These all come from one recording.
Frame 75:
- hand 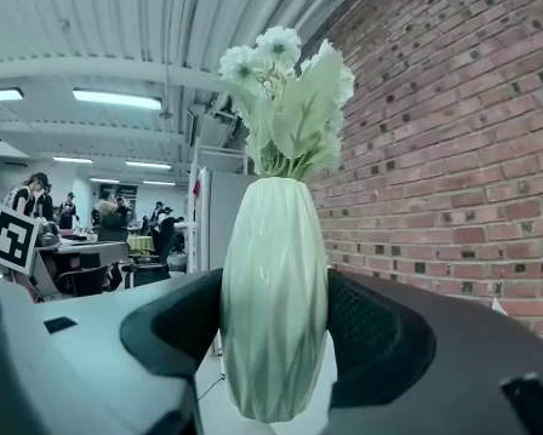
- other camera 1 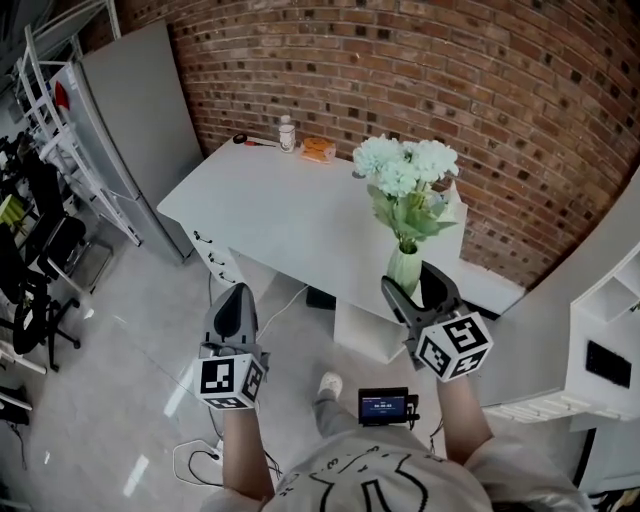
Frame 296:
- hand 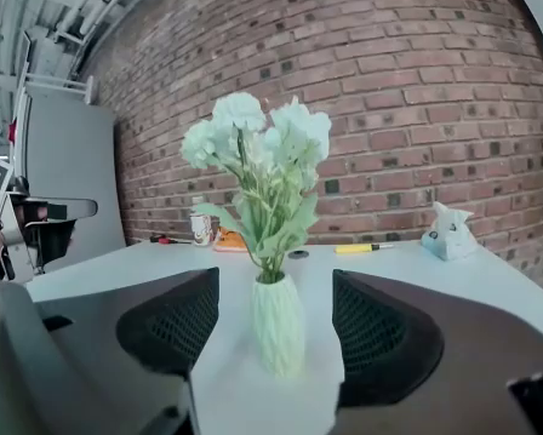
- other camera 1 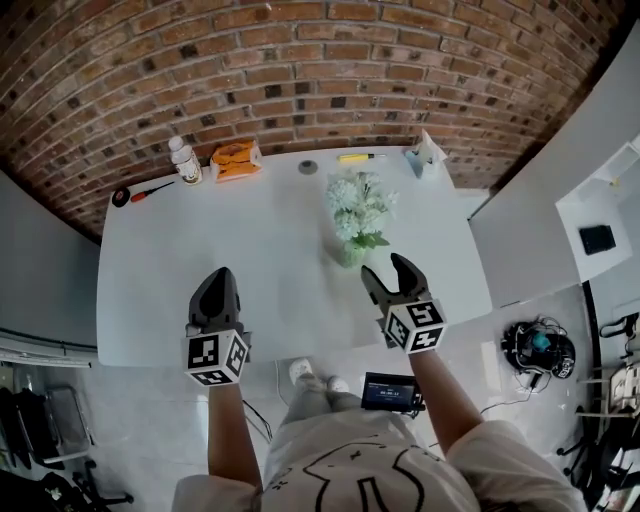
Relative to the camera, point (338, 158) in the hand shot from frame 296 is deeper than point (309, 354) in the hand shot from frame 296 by 29.1 cm.
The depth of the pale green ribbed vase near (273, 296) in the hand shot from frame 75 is 8.2 cm.
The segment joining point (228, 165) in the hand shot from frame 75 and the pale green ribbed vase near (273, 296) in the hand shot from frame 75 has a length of 228.5 cm.
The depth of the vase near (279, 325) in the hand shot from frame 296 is 15.6 cm.
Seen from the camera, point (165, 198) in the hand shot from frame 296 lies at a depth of 80.0 cm.
